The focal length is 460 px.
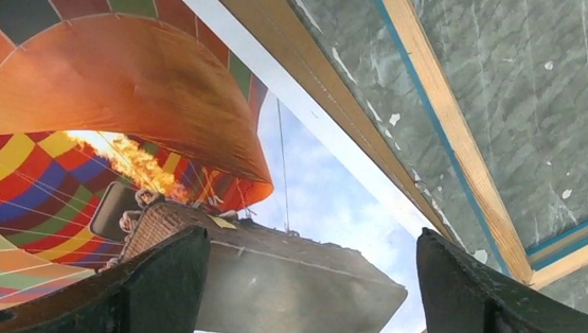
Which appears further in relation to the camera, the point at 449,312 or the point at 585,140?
the point at 585,140

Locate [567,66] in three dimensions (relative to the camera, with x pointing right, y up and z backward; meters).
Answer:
(0.188, 0.069, -0.301)

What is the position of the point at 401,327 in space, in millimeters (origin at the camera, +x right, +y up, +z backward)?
(82, -122, -338)

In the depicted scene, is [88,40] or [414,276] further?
[414,276]

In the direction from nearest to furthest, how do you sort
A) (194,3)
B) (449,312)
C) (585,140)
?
1. (449,312)
2. (194,3)
3. (585,140)

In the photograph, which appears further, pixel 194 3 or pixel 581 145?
pixel 581 145

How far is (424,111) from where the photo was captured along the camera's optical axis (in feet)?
1.012

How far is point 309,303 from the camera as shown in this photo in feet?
1.103

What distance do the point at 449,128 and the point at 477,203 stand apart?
0.060 m

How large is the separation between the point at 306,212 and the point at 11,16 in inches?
8.67

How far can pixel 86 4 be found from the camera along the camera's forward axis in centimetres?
29.0

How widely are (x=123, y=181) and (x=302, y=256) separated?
132mm

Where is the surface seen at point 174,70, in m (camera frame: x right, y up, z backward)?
(-0.075, 0.061, -0.299)

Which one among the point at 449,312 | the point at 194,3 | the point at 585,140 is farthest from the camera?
the point at 585,140

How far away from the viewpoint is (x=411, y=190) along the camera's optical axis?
31.7 cm

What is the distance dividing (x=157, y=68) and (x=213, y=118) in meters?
0.046

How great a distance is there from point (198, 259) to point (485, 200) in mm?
248

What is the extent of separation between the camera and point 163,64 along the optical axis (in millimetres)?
299

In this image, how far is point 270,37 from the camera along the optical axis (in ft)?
0.967

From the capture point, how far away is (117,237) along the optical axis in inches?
12.77

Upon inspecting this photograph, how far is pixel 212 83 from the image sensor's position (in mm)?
301

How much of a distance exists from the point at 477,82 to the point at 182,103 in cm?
19.7

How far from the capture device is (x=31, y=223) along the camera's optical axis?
0.322 meters
